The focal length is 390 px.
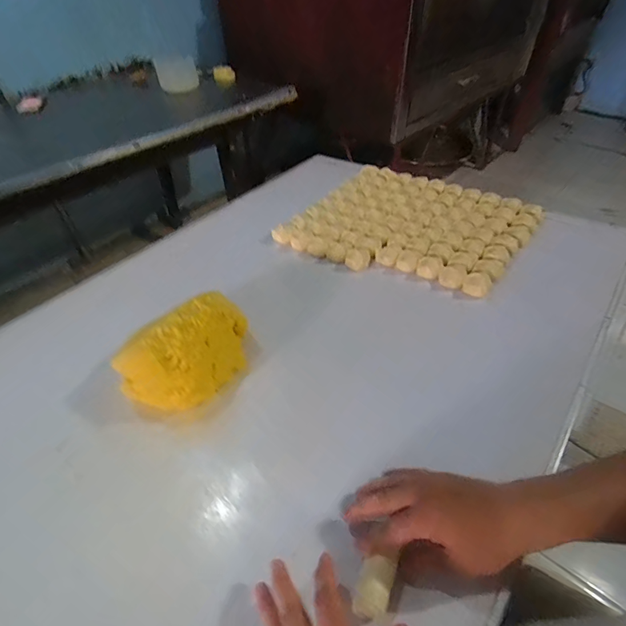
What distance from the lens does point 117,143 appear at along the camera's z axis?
74.72 inches

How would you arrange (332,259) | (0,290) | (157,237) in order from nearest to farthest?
(332,259) → (0,290) → (157,237)

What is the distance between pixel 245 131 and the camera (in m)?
1.627

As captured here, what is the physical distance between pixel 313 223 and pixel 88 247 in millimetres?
1840

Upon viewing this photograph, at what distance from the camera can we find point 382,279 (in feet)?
2.337

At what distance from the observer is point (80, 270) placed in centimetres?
213.4

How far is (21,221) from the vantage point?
1.825 m

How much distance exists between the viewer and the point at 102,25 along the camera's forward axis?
1706 millimetres

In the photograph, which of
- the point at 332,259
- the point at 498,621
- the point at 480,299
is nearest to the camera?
the point at 498,621

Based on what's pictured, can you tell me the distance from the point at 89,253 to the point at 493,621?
93.34 inches

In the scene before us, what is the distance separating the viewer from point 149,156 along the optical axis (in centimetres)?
217.2

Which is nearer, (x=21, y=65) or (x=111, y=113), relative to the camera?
(x=21, y=65)

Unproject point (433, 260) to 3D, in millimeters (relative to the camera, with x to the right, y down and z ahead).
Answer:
(215, -94, 684)

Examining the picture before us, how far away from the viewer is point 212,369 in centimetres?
50.6

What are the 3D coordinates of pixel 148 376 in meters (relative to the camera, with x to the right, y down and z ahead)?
(-0.206, 0.079, 0.484)

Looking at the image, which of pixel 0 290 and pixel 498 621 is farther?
pixel 0 290

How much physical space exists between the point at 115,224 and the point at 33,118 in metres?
0.652

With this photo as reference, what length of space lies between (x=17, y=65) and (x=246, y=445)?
1.869 metres

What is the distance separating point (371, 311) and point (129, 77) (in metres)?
1.858

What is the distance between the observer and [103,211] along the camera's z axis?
2154 mm

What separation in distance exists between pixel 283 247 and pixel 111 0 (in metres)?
1.727

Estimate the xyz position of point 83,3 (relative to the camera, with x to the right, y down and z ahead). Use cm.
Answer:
(-97.0, -131.1, 163.1)

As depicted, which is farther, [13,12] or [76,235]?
[76,235]
